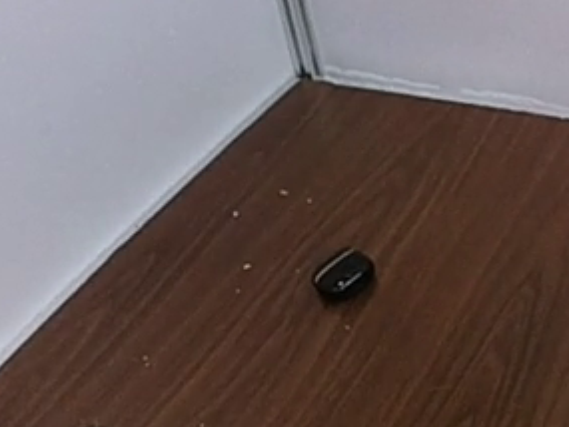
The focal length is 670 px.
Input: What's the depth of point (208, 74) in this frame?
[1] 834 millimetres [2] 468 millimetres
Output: 1
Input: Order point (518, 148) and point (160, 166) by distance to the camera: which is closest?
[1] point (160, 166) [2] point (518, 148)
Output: 2
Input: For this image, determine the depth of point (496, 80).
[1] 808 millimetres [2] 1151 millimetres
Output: 1
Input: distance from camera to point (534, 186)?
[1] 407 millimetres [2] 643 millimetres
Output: 2
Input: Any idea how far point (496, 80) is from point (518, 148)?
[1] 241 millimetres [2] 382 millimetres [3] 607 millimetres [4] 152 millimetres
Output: 4
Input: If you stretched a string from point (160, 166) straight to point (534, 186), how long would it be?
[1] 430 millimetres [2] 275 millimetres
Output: 1
